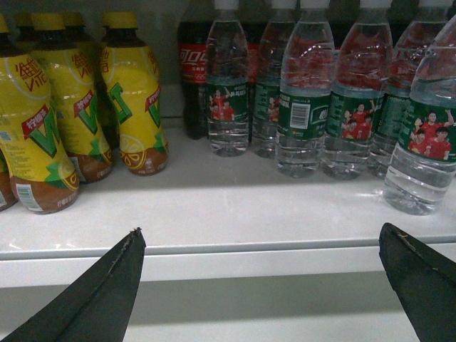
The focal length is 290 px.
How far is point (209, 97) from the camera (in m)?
0.426
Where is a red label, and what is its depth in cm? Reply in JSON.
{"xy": [192, 53], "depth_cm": 43.7}
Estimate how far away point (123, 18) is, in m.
0.325
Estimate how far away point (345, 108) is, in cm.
35.1
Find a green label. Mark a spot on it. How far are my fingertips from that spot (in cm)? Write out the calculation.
Where the fingertips would meet: at (260, 243), depth: about 10.0 cm
Green label: at (428, 131), depth: about 28.3 cm
Forward = object depth - fingertip depth = 28.3 - 10.0 = 18.3 cm
Right of the fingertips: about 18.1 cm
Down from the fingertips: about -6.9 cm
Distance = sqrt(forward^2 + right^2 + down^2) = sqrt(18.3^2 + 18.1^2 + (-6.9)^2) = 26.6 cm
